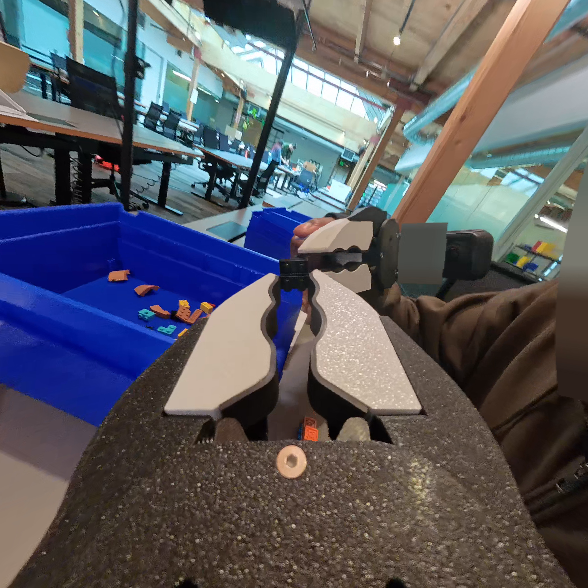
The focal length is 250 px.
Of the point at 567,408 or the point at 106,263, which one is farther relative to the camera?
the point at 106,263

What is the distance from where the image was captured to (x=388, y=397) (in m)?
0.066

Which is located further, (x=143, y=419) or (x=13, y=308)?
(x=13, y=308)

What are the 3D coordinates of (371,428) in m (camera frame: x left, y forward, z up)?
(-0.020, 0.063, -0.035)

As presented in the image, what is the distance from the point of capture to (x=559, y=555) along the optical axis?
0.683 ft

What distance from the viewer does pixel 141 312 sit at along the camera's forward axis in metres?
0.303

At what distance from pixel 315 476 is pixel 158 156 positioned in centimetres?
284.9

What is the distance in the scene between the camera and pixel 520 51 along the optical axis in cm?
120.6

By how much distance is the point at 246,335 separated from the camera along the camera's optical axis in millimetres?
86

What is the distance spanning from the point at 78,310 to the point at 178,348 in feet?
0.406

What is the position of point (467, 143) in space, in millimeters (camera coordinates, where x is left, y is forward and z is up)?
(-974, 1387, 848)

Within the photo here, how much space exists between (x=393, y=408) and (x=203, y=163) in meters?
4.972

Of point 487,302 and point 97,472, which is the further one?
point 487,302

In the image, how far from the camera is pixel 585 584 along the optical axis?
0.191 metres

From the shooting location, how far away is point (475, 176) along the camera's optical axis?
3.826 meters

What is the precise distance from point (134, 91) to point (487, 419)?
87.1cm

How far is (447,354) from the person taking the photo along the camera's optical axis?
1.383 feet

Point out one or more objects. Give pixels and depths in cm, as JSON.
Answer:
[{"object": "blue bin", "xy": [79, 321], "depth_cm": 16.1}]
